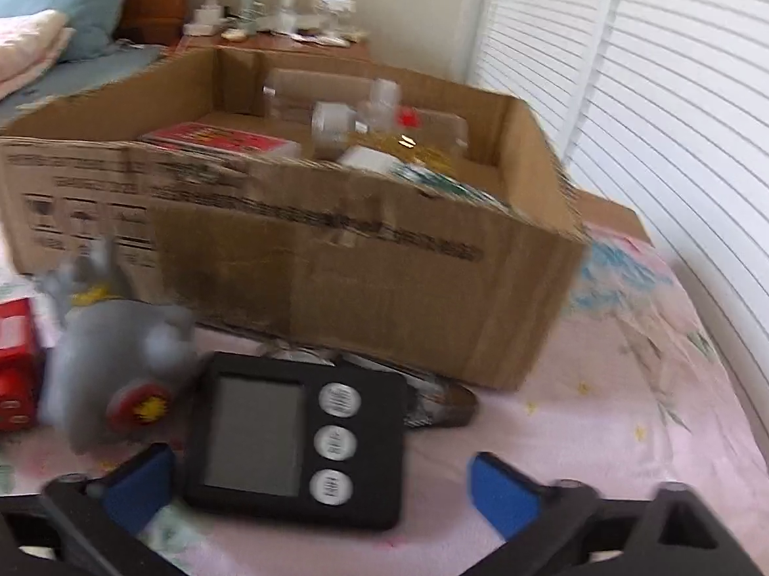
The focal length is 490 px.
Of the grey cat toy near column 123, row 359 or the black timer, which would a right-moving sweep hit last?
The black timer.
If this image had been mistakenly mirrored left-to-right, on which side of the grey cat toy would the black timer appear, right or left?
Left.
